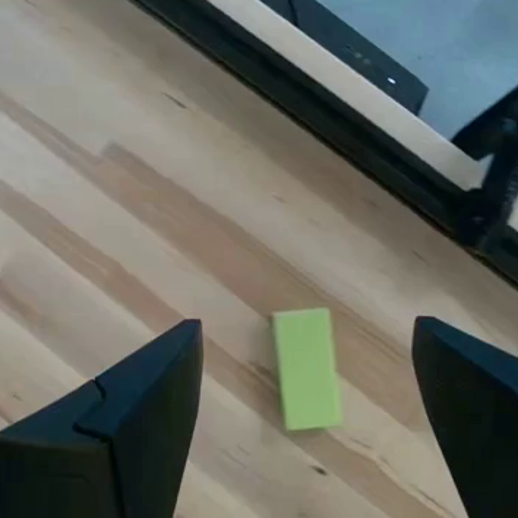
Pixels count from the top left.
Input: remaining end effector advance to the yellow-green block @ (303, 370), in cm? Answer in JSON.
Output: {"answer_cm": 11.9}
